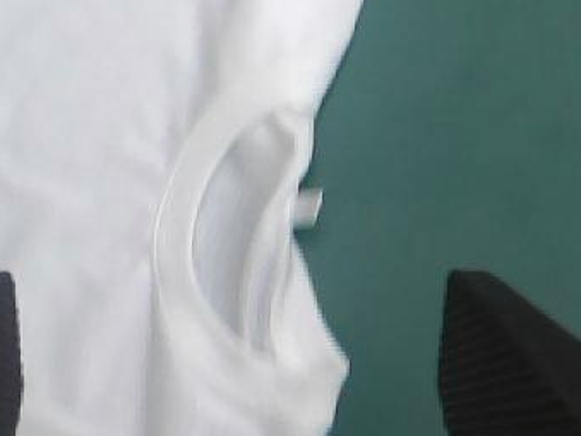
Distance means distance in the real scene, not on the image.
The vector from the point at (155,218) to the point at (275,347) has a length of 8.4 cm.
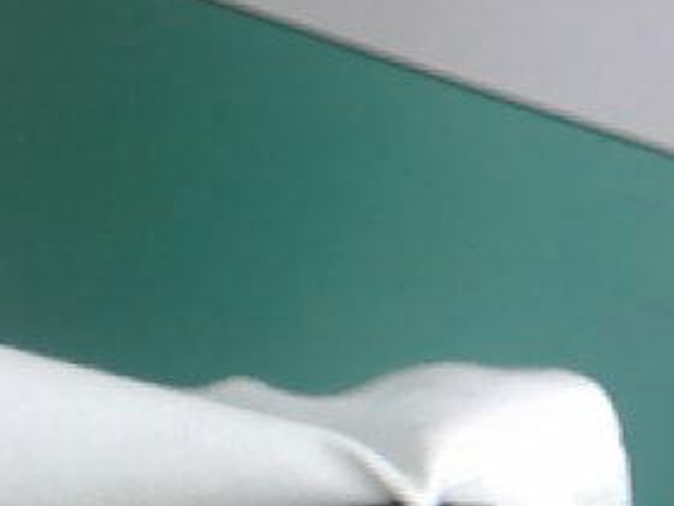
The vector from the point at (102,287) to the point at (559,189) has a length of 13.8 cm.
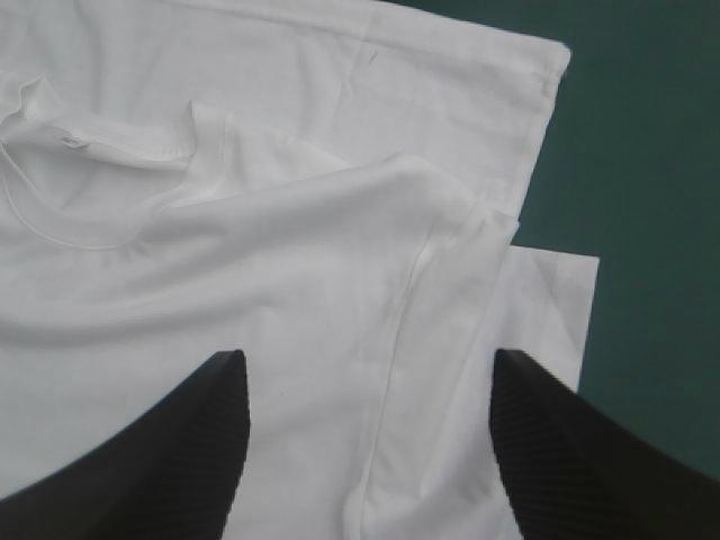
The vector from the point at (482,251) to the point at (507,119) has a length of 7.9 cm.
